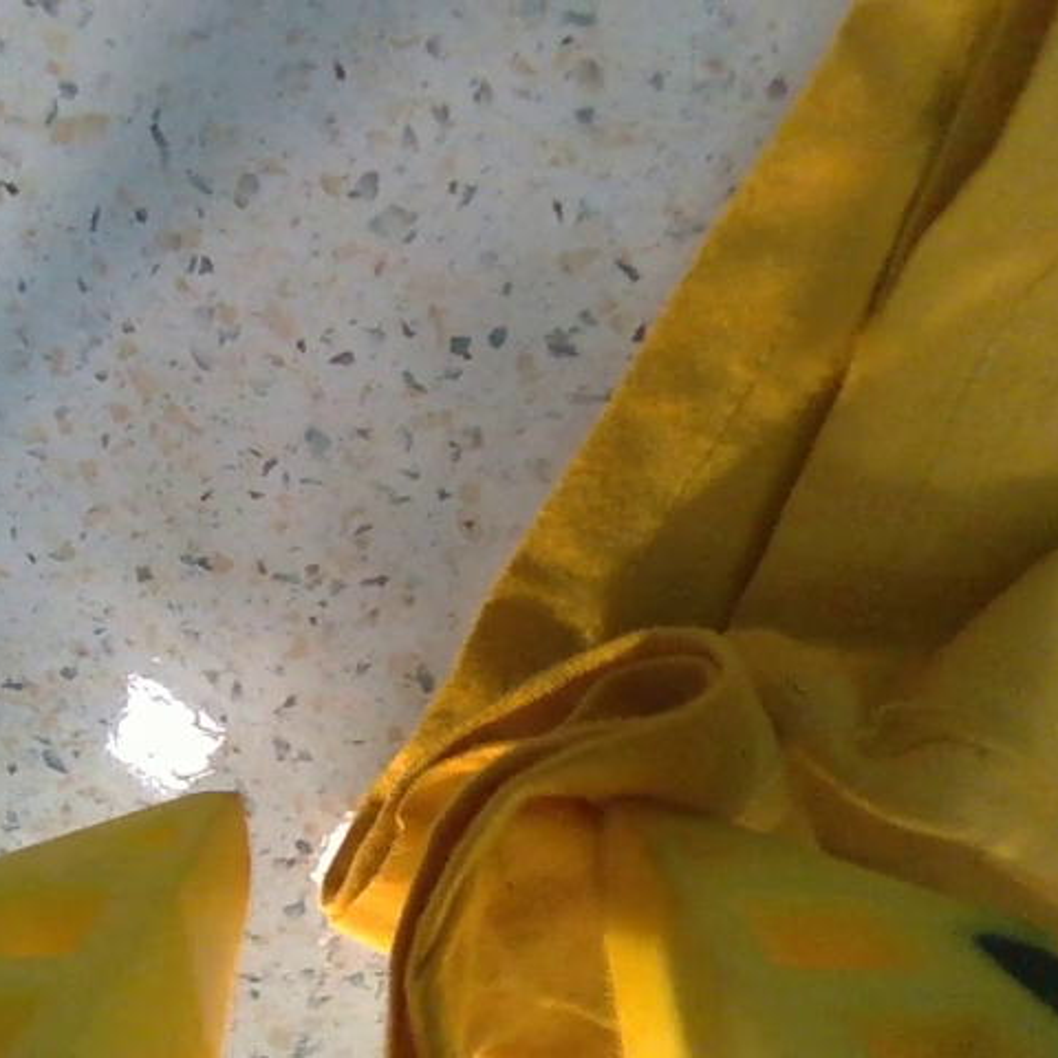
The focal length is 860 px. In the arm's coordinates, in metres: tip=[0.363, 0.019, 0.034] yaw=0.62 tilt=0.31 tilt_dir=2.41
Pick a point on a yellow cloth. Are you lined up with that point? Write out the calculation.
Yellow cloth: pixel (631, 706)
Going straight down, the gripper lands at: (421, 843)
Offset right in the image ≈ 0.022 m
Offset up in the image ≈ 0.017 m
Image right, in the arm's axes = (cos(yaw), sin(yaw)) = (cos(0.62), sin(0.62)) = (0.814, 0.581)
Image up, in the arm's axes = (-sin(yaw), cos(yaw)) = (-0.581, 0.814)
Move = offset right × image right + offset up × image up = 0.022 × (0.814, 0.581) + 0.017 × (-0.581, 0.814) = (0.008, 0.027) m
Target = tip + move = (0.363, 0.019) + (0.008, 0.027) = (0.371, 0.046) m
Distance to move = √(0.008² + 0.027²) = 0.028 m
Lined up (within 0.02 m)? 0.028 ≥ 0.02, so no
